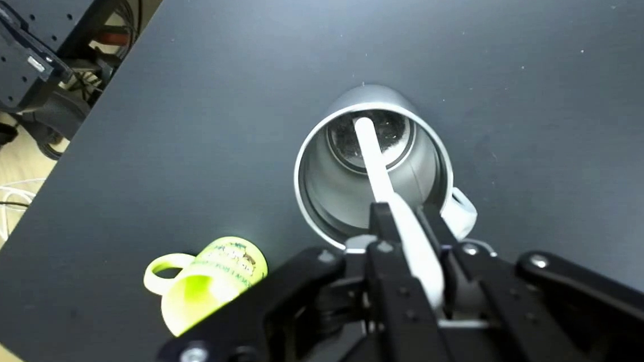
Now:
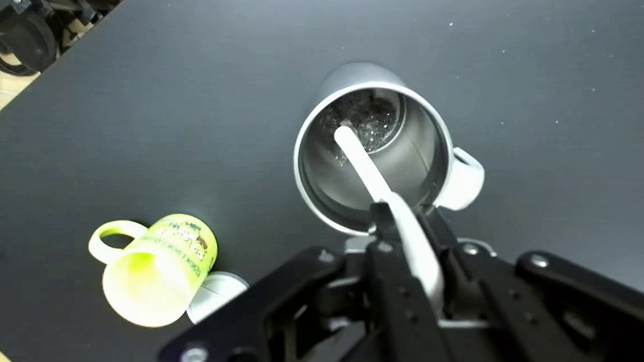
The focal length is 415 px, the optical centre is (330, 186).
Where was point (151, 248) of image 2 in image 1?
[200, 270]
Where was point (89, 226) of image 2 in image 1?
[144, 268]
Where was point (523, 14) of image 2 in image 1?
out of view
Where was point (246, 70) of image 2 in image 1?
[255, 82]
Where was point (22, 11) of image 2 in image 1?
[47, 78]
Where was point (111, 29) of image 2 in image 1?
[127, 76]
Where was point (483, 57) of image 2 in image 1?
[485, 6]
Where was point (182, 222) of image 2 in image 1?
[227, 243]
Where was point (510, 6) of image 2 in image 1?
out of view
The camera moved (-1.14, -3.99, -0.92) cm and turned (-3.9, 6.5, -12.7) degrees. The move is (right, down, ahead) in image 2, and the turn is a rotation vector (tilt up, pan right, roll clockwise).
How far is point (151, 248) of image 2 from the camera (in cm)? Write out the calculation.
Match in image 1: (200, 270)
Lens distortion: small
Without the rotation = (200, 270) rotated by (3.9, -6.5, 12.7) degrees = (135, 207)
Disparity in y = 207 − 248 = -41 px
Pixels from centre = 207 − 186 = 21 px
Depth = (focal length × move down − pixels from centre × move ahead) / disparity = (415 × (-3.99) − 21 × (-0.92)) / (-41) = (-1655.85 − (-19.32)) / (-41) = -1636.53 / (-41) = 39.9 cm
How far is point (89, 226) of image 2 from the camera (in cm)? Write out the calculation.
Match in image 1: (144, 268)
Lens distortion: small
Without the rotation = (144, 268) rotated by (3.9, -6.5, 12.7) degrees = (75, 193)
Disparity in y = 193 − 226 = -33 px
Pixels from centre = 193 − 186 = 7 px
Depth = (focal length × move down − pixels from centre × move ahead) / disparity = (415 × (-3.99) − 7 × (-0.92)) / (-33) = (-1655.85 − (-6.44)) / (-33) = -1649.41 / (-33) = 50.0 cm
